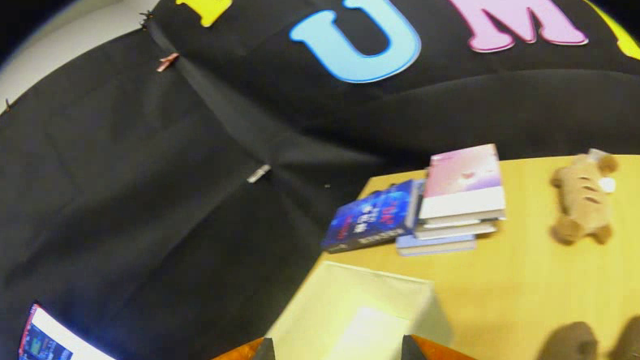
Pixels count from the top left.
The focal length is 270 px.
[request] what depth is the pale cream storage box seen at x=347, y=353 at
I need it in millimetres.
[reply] 381 millimeters
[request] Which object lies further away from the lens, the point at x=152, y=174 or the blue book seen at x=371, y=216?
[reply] The point at x=152, y=174
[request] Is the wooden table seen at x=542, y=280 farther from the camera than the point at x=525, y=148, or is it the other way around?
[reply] The point at x=525, y=148
